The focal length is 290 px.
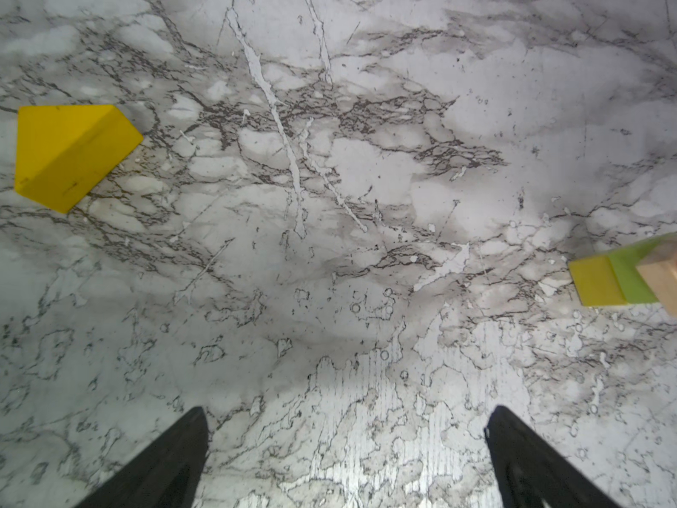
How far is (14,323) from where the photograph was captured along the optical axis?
0.492ft

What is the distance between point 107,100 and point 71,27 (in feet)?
0.169

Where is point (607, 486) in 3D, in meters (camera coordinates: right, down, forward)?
(0.165, 0.133, 0.167)

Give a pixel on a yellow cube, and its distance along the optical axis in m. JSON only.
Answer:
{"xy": [594, 283], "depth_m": 0.176}

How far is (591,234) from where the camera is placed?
200 millimetres

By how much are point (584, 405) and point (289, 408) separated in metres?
0.185

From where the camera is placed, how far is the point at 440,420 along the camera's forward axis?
164 mm

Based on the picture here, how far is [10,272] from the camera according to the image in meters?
0.154

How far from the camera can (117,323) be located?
155 millimetres

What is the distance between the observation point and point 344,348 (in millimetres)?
166

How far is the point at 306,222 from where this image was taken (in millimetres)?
178

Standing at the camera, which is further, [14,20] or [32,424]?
[14,20]

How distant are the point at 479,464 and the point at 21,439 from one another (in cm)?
23.9

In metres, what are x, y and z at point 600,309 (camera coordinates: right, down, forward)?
(0.179, 0.035, 0.190)

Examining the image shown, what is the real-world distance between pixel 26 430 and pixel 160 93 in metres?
0.183

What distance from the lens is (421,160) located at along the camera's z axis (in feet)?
0.642

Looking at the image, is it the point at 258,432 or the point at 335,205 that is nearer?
the point at 258,432

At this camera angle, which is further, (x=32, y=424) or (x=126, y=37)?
(x=126, y=37)
